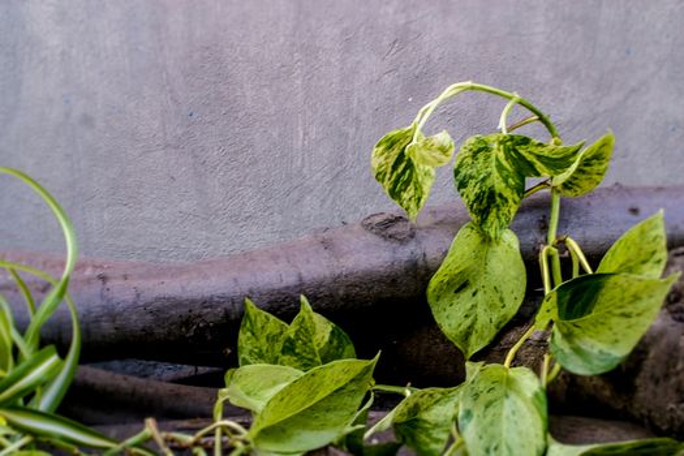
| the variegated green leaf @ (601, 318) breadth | 6.3 cm. |
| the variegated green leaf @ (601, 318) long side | 10.0 cm. |
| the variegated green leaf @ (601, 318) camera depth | 76.8 cm. |
